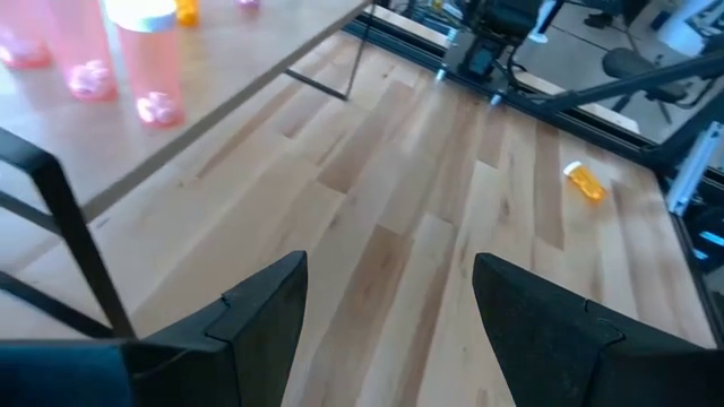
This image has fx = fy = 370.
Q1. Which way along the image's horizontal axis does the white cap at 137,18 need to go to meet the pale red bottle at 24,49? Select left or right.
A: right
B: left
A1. B

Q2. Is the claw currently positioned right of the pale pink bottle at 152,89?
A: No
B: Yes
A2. B

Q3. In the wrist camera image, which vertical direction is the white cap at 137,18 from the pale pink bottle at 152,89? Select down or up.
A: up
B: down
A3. A

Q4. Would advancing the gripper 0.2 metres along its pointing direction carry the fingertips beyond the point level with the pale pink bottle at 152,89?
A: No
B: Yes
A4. B

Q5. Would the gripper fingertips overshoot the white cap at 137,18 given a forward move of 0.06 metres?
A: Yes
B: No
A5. B

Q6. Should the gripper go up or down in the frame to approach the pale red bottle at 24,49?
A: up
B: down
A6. A

